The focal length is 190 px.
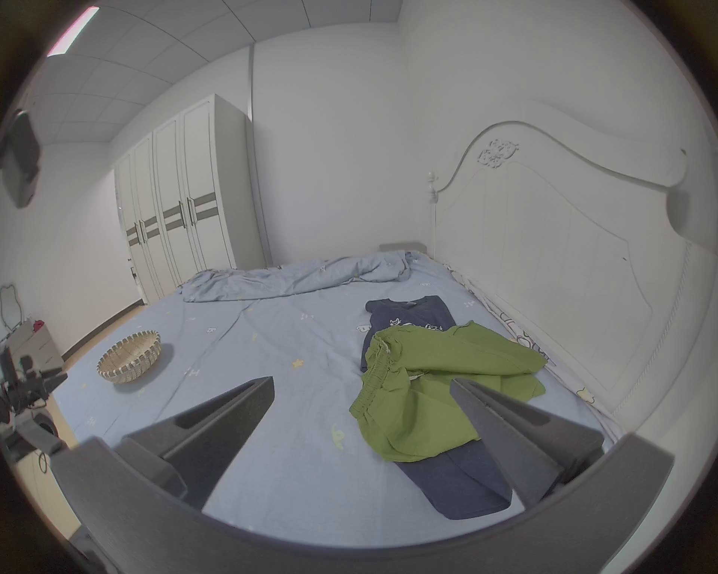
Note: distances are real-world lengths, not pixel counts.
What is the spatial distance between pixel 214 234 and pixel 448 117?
1791 millimetres

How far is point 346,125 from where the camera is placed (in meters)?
1.429

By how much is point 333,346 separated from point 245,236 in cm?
151.6

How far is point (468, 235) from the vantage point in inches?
31.24

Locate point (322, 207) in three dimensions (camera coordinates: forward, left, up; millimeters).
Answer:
(1723, 331, 743)

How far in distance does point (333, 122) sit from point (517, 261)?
1832 mm

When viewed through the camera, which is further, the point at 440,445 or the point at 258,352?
the point at 258,352

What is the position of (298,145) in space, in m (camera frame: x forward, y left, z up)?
(1.499, 0.554, 1.302)

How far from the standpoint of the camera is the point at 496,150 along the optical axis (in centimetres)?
48.1

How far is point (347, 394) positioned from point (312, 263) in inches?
34.52

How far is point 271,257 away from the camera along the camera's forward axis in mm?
1901

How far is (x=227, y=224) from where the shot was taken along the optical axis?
4.252 ft

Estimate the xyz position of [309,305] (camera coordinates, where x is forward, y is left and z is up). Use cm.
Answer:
(78.1, 19.9, -7.5)

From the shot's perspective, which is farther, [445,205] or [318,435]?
[445,205]

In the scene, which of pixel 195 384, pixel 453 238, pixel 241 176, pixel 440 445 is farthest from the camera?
pixel 241 176

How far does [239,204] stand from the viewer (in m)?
1.437

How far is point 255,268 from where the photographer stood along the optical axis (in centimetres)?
171.5

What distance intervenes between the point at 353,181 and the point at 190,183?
1.402 meters

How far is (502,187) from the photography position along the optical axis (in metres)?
0.507

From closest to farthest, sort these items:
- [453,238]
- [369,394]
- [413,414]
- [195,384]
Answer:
1. [413,414]
2. [369,394]
3. [195,384]
4. [453,238]

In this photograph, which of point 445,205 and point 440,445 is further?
point 445,205

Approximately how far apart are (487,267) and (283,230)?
1.747 m

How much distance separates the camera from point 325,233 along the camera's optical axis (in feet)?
5.944
